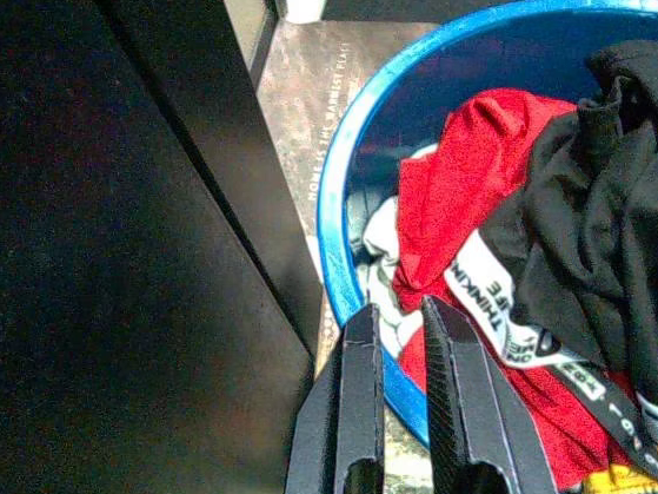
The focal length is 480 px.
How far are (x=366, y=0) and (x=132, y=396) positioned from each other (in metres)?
1.05

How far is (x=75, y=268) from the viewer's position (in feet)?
0.53

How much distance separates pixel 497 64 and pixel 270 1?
0.82 meters

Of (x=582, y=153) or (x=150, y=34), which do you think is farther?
(x=582, y=153)

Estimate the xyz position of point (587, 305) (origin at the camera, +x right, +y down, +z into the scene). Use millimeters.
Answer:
(126, 29, 231)

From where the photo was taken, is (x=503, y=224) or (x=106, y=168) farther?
(x=503, y=224)

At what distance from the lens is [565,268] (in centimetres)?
23.3

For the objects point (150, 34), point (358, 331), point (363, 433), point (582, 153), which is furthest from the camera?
point (582, 153)

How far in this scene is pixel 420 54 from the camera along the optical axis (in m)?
0.29

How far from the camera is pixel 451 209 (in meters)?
0.30

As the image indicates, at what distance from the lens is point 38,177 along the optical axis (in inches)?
5.61

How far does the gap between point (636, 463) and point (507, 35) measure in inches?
9.90

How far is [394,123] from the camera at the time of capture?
298 mm

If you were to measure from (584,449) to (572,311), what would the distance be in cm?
7.1

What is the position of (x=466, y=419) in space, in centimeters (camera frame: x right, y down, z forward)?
(2.1, 2.6, 7.2)

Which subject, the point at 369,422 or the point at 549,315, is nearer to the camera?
the point at 369,422

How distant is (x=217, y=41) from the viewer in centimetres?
29.3

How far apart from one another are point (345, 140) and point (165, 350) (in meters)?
0.14

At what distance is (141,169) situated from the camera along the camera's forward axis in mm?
197

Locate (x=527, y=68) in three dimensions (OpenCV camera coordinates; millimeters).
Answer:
(132, -118, 319)

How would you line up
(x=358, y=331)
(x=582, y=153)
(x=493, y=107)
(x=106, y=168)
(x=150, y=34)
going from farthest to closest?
(x=493, y=107) → (x=582, y=153) → (x=150, y=34) → (x=106, y=168) → (x=358, y=331)

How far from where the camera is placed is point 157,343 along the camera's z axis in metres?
0.21
